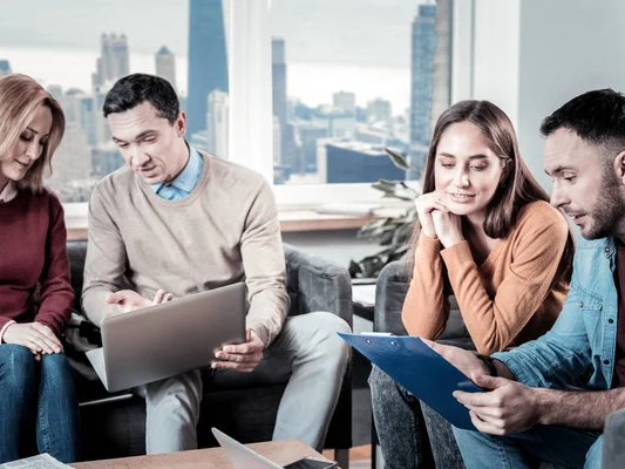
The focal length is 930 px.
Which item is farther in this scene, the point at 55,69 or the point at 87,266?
the point at 55,69

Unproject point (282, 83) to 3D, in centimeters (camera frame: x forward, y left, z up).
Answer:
(373, 12, 60)

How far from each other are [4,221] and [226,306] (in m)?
0.73

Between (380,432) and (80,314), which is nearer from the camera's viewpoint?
(380,432)

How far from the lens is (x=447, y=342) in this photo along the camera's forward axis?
2.52m

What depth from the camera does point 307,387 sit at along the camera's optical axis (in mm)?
2533

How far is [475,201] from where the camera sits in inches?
91.5

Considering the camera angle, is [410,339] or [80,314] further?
[80,314]

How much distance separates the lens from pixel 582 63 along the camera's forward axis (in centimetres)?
336

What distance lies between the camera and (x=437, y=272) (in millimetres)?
2393

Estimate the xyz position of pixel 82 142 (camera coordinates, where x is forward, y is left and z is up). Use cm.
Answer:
(350, 86, 34)

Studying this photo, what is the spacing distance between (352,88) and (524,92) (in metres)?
0.80

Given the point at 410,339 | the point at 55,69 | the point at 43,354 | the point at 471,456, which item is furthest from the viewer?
the point at 55,69

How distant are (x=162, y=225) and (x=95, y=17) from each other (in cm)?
113

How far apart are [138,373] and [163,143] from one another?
2.35 ft

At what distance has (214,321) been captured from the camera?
2.28 meters

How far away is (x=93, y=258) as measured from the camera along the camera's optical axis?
2.72 metres

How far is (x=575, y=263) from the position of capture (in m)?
2.07

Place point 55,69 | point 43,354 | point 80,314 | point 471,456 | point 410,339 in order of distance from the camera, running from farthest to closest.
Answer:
point 55,69 → point 80,314 → point 43,354 → point 471,456 → point 410,339

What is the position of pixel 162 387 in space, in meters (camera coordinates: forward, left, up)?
(2.39, 0.38, -0.39)

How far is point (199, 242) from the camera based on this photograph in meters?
2.74

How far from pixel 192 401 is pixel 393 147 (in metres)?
1.81

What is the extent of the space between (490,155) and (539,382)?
59 centimetres
